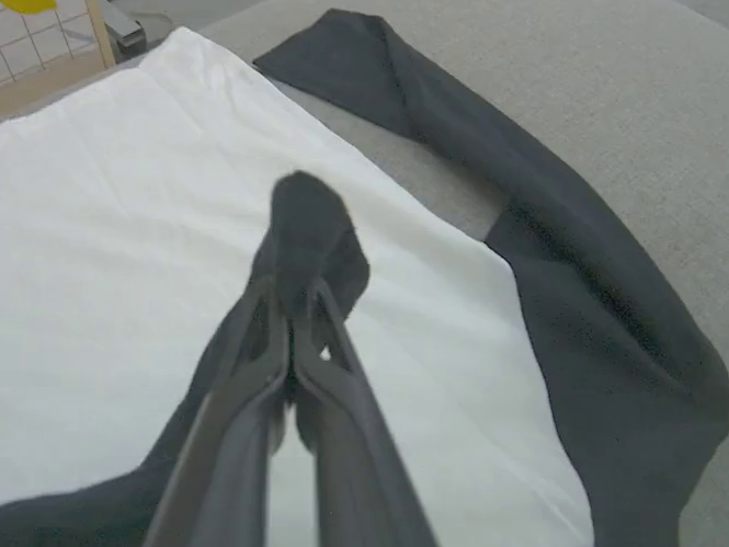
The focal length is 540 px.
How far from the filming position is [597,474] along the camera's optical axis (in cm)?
26.2

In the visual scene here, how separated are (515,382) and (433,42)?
0.274 metres

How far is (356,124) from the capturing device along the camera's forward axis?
35.8cm

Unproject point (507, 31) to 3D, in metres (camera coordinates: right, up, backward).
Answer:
(0.111, 0.192, -0.443)

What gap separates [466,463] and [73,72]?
889 mm

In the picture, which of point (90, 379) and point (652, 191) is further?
point (652, 191)

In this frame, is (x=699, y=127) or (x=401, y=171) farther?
(x=699, y=127)

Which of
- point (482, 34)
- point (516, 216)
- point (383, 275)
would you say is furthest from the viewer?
point (482, 34)

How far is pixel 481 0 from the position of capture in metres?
0.468

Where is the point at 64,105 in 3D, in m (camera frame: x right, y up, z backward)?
(-0.209, 0.118, -0.344)

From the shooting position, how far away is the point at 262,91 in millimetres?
365

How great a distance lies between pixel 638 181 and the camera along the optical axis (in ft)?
1.187

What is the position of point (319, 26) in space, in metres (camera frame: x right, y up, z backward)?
(-0.036, 0.195, -0.418)

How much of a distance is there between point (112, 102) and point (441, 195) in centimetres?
23.2

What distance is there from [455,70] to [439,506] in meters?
0.299

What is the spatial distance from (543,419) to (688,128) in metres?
0.251

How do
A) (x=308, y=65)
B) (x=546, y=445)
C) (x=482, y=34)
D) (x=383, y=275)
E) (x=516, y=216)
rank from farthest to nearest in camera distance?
(x=482, y=34) > (x=308, y=65) > (x=516, y=216) > (x=383, y=275) > (x=546, y=445)

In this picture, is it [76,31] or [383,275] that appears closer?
[383,275]

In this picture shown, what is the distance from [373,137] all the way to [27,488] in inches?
10.72

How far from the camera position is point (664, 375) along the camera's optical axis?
28.7 cm

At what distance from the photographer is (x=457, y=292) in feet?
0.969

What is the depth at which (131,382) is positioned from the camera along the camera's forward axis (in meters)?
0.240

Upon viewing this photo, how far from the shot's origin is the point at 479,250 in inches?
12.17
